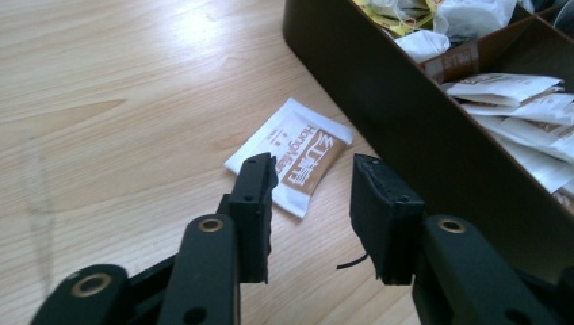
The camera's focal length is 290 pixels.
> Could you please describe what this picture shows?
A black two-fingered gripper is held over a white and brown paper packet on a light wooden surface, beside a dark divided box holding more packets and some clear plastic wrapping.
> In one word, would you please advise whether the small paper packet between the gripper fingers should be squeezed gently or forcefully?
Gently
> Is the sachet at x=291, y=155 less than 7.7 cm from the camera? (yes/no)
No
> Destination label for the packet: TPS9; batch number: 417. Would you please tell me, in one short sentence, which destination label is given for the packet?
The destination label for the packet is TPS9.
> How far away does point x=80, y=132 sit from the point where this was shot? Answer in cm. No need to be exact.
Close to 16 cm.
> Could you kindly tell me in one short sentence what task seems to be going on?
The gripper seems to be picking up or putting down a small packet next to the box.
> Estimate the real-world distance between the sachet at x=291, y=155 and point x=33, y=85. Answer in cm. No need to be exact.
Best guess: 16 cm.
